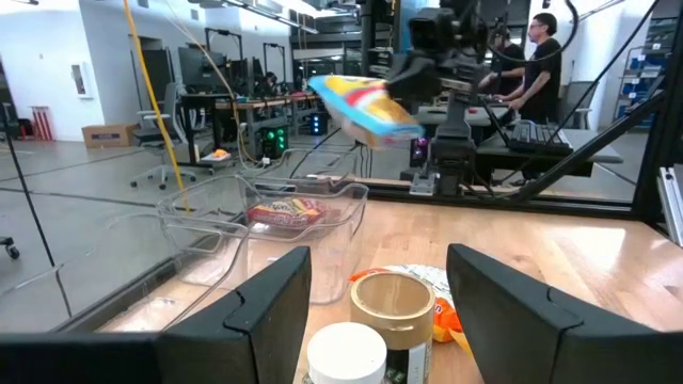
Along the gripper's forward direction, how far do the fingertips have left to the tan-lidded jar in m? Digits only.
0.114
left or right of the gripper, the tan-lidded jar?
right
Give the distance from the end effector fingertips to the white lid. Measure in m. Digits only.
0.106
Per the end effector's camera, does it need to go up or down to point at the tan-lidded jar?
down
